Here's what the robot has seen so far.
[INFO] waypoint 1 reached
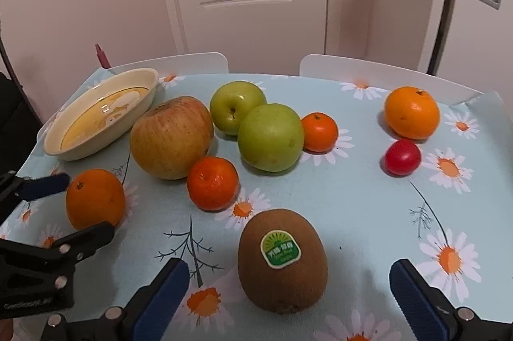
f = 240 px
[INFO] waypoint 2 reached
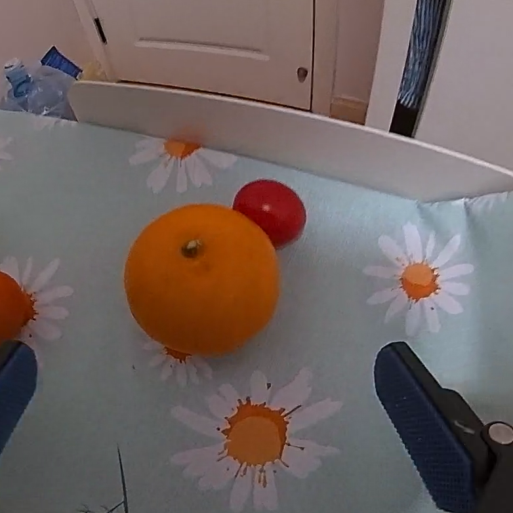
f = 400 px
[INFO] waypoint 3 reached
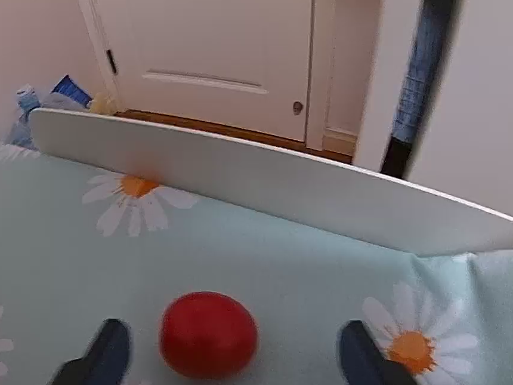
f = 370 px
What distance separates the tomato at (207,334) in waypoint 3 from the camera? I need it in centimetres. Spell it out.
Eleven centimetres.
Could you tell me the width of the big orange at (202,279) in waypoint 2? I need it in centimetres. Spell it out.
Six centimetres.
